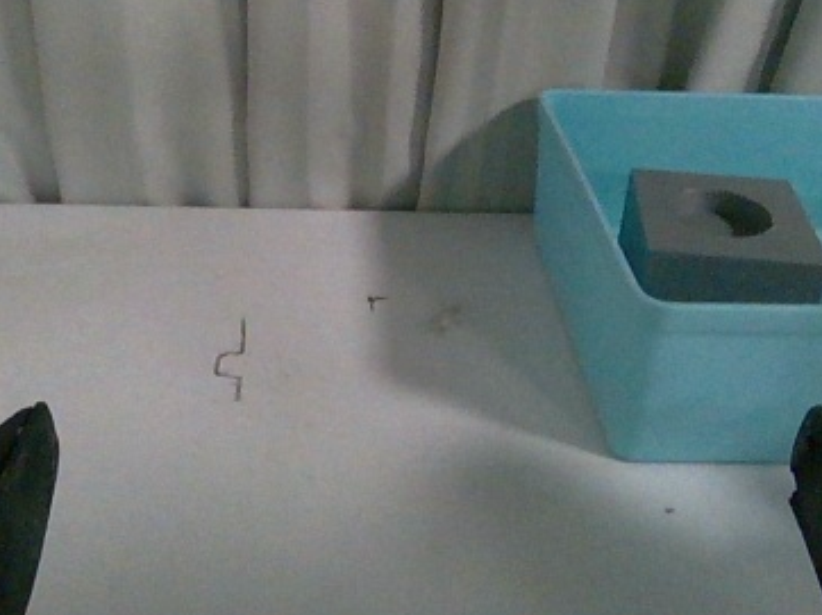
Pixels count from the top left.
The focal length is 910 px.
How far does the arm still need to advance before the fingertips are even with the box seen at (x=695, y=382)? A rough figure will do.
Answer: 244 mm
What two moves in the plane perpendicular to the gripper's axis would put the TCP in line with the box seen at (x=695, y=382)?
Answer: 161 mm right; 198 mm down
